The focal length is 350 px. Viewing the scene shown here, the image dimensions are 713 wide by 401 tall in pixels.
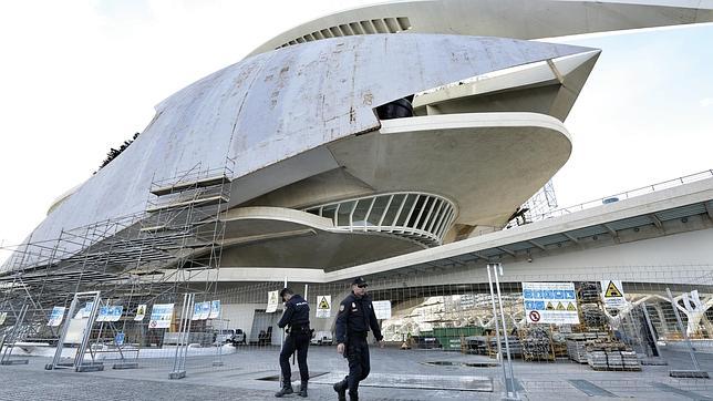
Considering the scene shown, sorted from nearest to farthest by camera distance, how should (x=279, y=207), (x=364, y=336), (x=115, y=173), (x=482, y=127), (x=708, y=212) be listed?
(x=364, y=336)
(x=708, y=212)
(x=482, y=127)
(x=279, y=207)
(x=115, y=173)

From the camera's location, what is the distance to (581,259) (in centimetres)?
1367

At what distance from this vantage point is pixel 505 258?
51.6ft

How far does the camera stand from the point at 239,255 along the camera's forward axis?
23516 millimetres

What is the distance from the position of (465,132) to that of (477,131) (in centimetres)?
55

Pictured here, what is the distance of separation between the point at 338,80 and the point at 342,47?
11.8 ft

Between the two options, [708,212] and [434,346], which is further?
[434,346]

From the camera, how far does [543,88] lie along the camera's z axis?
21.6 metres

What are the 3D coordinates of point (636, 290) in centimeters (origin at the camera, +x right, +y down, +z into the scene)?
(939, 303, 1191)

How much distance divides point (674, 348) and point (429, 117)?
12.6m

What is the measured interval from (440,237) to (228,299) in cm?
1392

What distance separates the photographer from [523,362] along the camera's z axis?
984cm

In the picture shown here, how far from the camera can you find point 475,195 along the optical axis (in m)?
23.0

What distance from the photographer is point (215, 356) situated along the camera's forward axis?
1252 cm

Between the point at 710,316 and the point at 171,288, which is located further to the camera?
the point at 171,288

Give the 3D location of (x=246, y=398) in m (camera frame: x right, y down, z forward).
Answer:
(-1.36, 2.45, 4.39)

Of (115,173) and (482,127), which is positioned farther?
(115,173)

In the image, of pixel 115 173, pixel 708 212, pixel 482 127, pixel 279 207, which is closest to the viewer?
pixel 708 212

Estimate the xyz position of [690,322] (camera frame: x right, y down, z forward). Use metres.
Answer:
(7.35, 2.69, 7.81)

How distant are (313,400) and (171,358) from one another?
9.89 m

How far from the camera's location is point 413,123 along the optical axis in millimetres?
16344

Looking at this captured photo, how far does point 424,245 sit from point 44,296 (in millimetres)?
21504

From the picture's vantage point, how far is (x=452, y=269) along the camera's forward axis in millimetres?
17375
